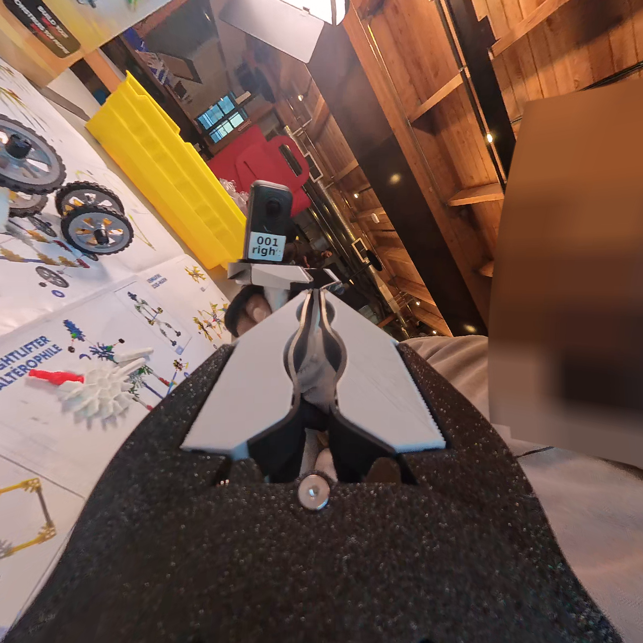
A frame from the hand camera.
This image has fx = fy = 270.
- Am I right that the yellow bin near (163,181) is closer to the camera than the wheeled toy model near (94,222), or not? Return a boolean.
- False
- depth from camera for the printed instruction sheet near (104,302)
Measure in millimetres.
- 207 millimetres.
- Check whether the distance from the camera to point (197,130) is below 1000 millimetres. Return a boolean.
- False
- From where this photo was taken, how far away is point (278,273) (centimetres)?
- 19.1 centimetres.
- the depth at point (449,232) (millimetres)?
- 4144 millimetres.
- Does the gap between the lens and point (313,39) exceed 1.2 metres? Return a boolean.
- False
